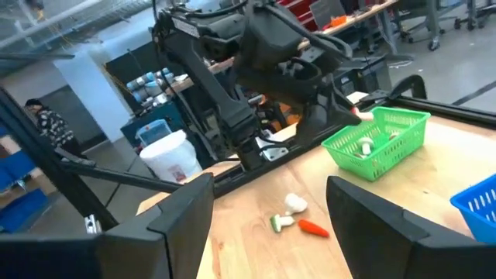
Find the gripper displacement, left-right and up-down in the camera view, that aligns it with the mushroom @ [280, 221].
A. 4.1 cm to the right, 21.2 cm down
B. 4.1 cm to the left, 21.2 cm down
C. 4.1 cm to the right, 21.2 cm up
D. 4.1 cm to the left, 21.2 cm up
-> A
How far is the red pepper @ [307, 225] from the end effector fingertips?
A. 30.5 cm
B. 17.5 cm
-> A
Operator check: the blue basket @ [474, 201] left or right of TCP?
A. right
B. left
-> A
In this wrist-cam shot, should you move up or down to point straight at the blue basket @ [474, 201]?
A. up
B. down
-> B
Along the approach axis, how far is the blue basket @ [474, 201] ahead of the jaws?
A. 53.7 cm
B. 13.0 cm
C. 26.4 cm
-> B
